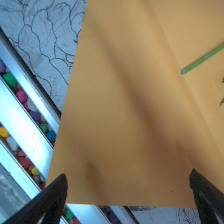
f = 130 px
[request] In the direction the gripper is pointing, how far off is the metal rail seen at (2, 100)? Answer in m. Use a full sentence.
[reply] The remaining forward travel before the fingers are even with the metal rail seen at (2, 100) is 0.041 meters.
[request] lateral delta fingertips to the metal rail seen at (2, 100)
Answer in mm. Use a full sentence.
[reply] Measured sideways from the fingers, the position of the metal rail seen at (2, 100) is 110 millimeters left.
